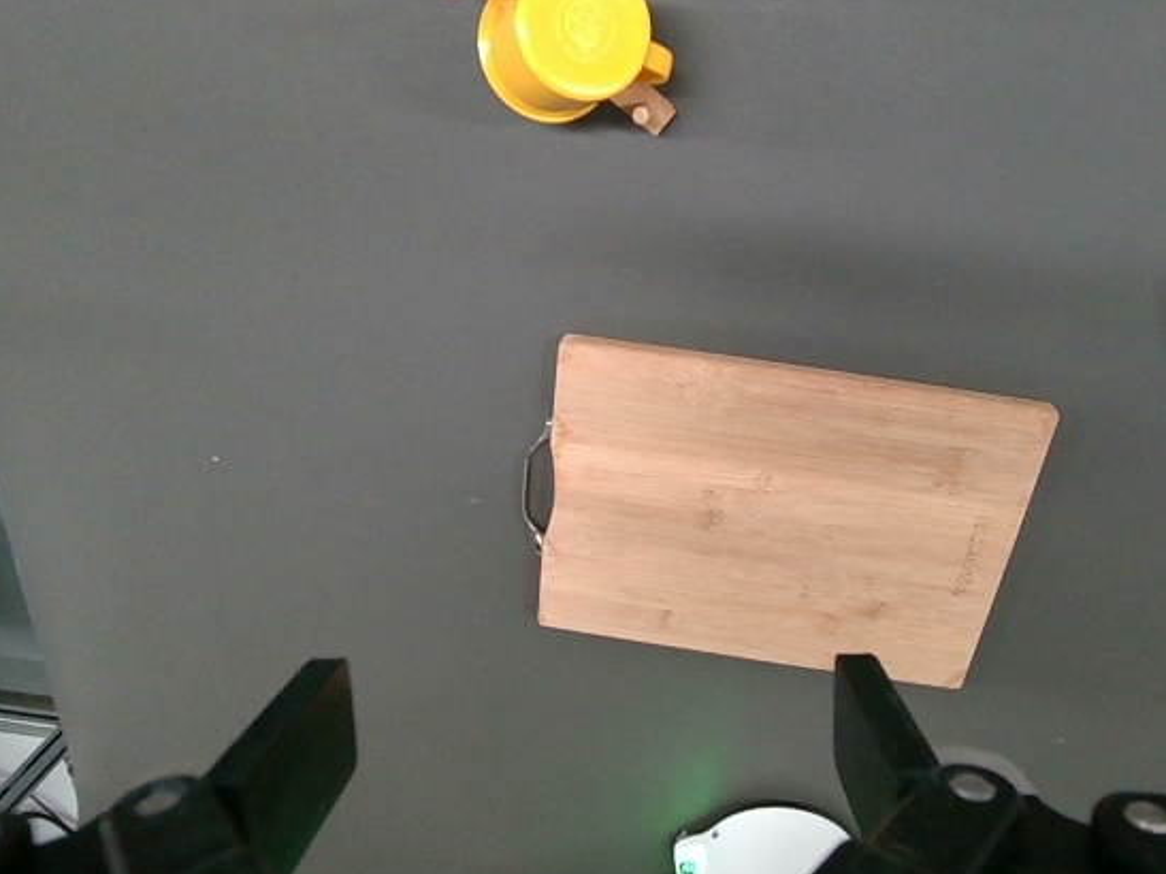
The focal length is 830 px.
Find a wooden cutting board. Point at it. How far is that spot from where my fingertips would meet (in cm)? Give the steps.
Where the fingertips would meet: at (595, 709), depth ≈ 16.4 cm
Wooden cutting board: at (781, 514), depth ≈ 58.6 cm
Forward = object depth − fingertip depth = 58.6 − 16.4 = 42.2 cm
Right of the fingertips ≈ 10.5 cm
Down from the fingertips ≈ 2.1 cm
Total distance = √(forward² + right² + down²) = √(42.2² + 10.5² + 2.1²) = 43.5 cm
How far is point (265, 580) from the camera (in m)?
0.666
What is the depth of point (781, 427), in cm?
56.1
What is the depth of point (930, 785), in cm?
10.8
